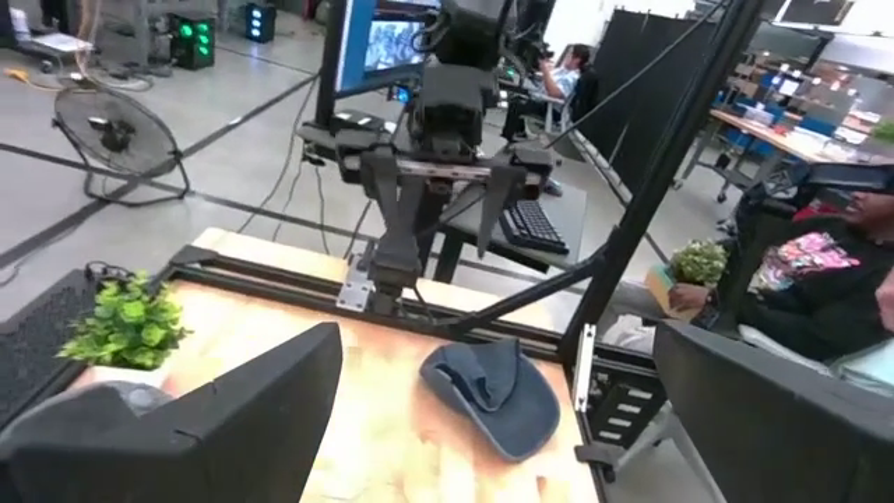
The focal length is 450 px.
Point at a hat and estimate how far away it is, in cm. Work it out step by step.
Pixel: (482, 377)
Endpoints: (455, 343), (543, 443)
Size in pixels = sqrt((543 - 455)^2 + (443 - 343)^2) = 133 px
True size ≈ 21.6 cm
Depth = focal length * true size / size in pixels = 450 * 21.6 / 133 = 73.1 cm
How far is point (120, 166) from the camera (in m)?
2.368
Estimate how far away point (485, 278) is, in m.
2.672
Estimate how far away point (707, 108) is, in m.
0.628
